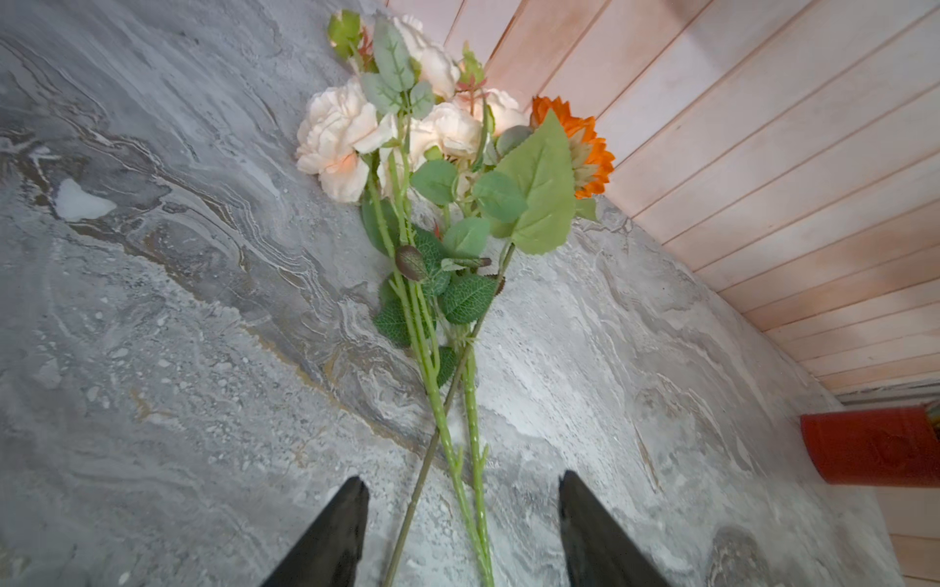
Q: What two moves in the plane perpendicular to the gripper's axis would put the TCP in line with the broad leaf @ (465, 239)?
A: 6 mm right / 21 mm up
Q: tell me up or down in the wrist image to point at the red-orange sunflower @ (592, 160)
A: Up
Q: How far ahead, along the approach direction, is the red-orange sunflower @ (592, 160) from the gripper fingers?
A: 248 mm
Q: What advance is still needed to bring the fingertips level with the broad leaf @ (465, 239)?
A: 165 mm
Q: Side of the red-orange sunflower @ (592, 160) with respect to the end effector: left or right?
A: Right
